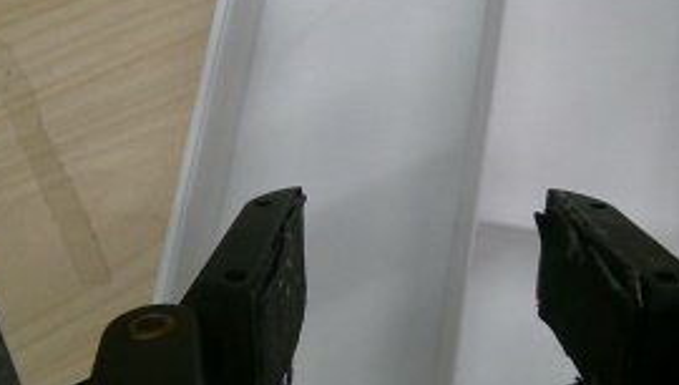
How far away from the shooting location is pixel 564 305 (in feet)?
0.297

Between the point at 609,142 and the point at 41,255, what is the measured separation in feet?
0.588

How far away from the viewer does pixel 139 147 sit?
0.571 ft

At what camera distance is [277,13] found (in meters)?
0.180

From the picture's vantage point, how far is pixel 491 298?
0.162m

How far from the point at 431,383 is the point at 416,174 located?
63mm

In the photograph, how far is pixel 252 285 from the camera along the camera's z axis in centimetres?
7.3

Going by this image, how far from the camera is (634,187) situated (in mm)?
166

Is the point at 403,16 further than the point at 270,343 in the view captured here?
Yes

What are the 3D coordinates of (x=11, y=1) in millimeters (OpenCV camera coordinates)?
(-105, -61, 184)

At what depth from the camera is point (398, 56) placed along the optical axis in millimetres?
176

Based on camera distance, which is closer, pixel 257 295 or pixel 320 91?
pixel 257 295

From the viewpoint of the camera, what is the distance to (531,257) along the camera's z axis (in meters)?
0.164

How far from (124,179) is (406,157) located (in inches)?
3.42

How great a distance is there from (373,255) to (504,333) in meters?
0.046

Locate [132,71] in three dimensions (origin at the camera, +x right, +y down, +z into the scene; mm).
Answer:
(-65, -38, 178)

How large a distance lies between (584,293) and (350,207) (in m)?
0.093

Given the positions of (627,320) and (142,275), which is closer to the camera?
(627,320)

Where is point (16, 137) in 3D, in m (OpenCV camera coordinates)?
(-0.099, -0.017, 0.176)

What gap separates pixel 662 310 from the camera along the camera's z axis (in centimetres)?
6.8
